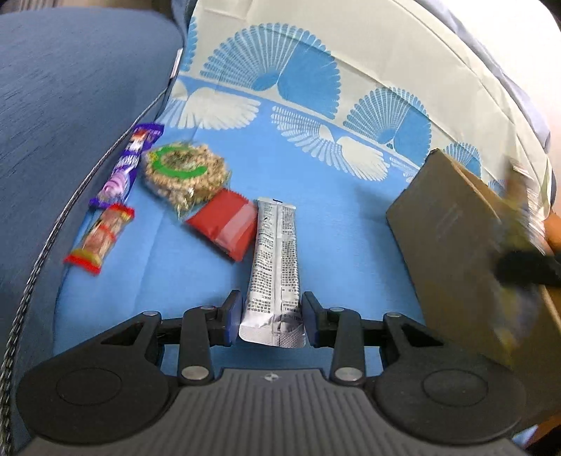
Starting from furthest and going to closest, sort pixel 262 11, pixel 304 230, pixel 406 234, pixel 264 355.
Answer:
1. pixel 262 11
2. pixel 406 234
3. pixel 304 230
4. pixel 264 355

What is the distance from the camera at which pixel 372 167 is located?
49.9 centimetres

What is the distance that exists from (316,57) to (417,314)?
47.9 centimetres

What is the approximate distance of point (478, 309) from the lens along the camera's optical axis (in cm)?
18.0

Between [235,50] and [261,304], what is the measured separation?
1.502ft

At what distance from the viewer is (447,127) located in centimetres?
55.5

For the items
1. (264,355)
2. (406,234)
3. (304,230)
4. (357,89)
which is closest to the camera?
(264,355)

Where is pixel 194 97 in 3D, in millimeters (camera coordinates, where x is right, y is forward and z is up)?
(-148, 421, 253)

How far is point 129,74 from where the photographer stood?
183 mm

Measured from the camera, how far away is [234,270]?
0.205 meters

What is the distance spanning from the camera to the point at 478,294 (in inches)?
7.32

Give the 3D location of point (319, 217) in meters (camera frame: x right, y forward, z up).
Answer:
(0.054, 0.304, 0.019)

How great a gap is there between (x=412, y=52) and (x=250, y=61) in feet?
1.257

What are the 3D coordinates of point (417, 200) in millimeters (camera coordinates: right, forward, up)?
(193, 311, 45)

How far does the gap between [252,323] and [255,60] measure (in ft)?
1.529

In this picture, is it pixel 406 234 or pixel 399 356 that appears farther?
pixel 406 234

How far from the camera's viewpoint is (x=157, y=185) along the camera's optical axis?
0.714 feet

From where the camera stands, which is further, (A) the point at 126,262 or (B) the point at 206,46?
(B) the point at 206,46

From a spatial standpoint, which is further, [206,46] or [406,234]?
[206,46]

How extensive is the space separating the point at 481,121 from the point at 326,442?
2.935 feet

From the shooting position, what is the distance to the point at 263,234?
0.645 ft

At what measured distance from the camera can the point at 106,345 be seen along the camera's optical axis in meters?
0.064

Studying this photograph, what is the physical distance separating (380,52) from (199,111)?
0.407 meters
